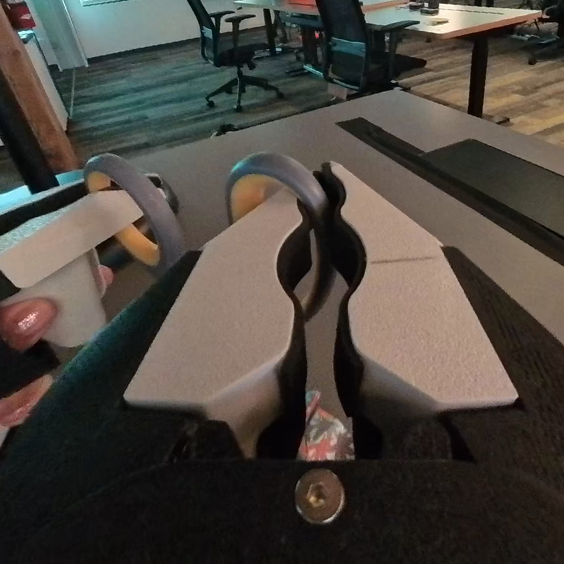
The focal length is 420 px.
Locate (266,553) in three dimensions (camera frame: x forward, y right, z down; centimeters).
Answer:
(5.2, -0.1, 2.9)

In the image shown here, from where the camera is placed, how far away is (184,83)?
432.2 cm

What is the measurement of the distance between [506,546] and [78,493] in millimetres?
53

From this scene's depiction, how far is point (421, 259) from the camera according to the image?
9.1 cm

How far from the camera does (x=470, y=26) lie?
1903mm

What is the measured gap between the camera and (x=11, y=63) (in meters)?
2.332

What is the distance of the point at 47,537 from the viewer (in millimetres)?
57

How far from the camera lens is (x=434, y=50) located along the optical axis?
4148 mm

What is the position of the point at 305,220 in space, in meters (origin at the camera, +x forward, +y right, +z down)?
(0.116, 0.007, -0.019)

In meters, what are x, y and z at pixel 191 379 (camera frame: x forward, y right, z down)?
(0.074, -0.014, 0.015)

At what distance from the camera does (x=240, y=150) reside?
611mm

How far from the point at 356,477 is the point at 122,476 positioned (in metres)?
0.031

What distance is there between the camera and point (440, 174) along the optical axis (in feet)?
1.538

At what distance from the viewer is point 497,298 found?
0.081m
